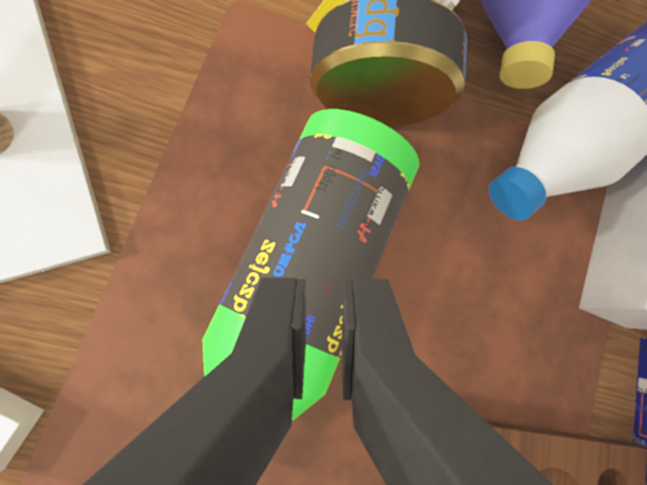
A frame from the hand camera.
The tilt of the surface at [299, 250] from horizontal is 18°.
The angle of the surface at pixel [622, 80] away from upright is 59°.
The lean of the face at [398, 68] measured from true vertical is 0°.
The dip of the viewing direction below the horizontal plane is 76°.
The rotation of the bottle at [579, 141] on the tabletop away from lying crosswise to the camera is 38°.
